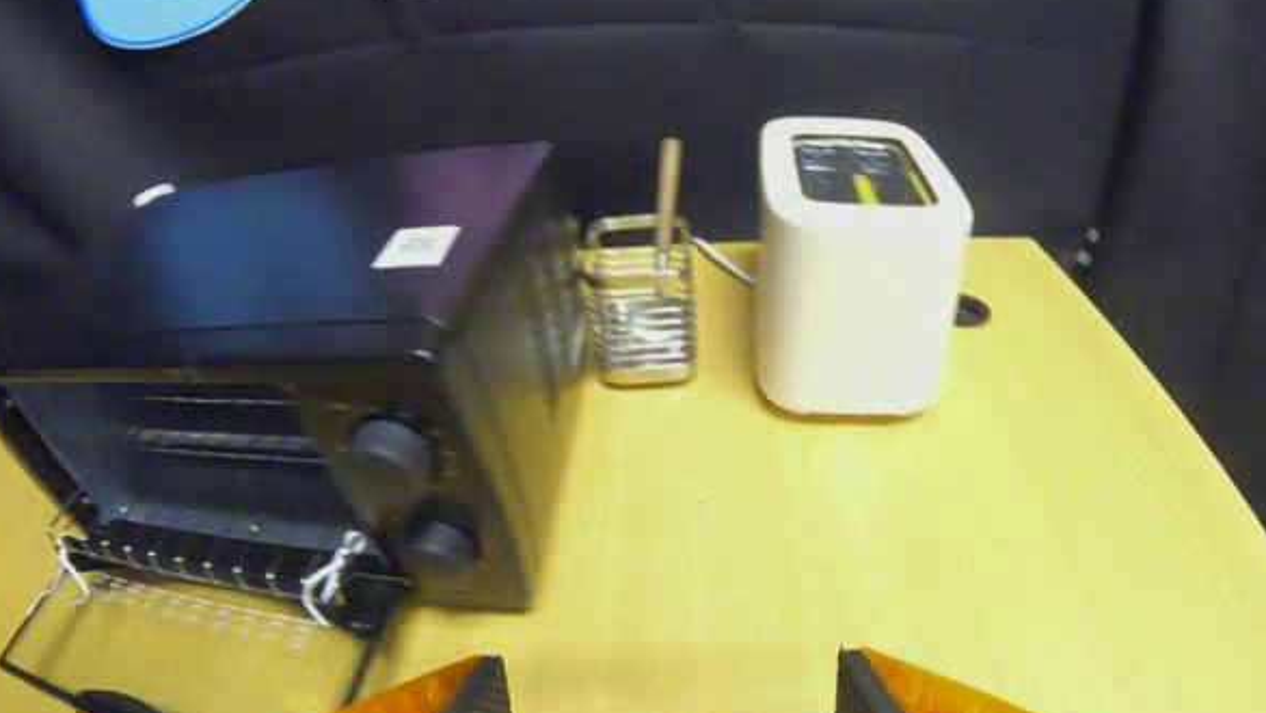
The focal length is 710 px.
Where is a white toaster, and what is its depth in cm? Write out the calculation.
Position in the image: (860, 264)
Edges: (759, 265), (962, 272)
Size in pixels = √((962 − 759)² + (272 − 265)²) = 203 px
Physical size ≈ 12.4 cm
Distance = focal length × physical size / size in pixels = 710 × 12.4 / 203 = 43.4 cm
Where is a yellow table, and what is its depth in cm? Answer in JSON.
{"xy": [793, 543], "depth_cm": 39.1}
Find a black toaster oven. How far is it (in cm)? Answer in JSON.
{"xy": [297, 370], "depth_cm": 24.1}
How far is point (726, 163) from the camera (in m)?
0.80
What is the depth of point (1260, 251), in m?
0.64
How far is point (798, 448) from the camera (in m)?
0.46
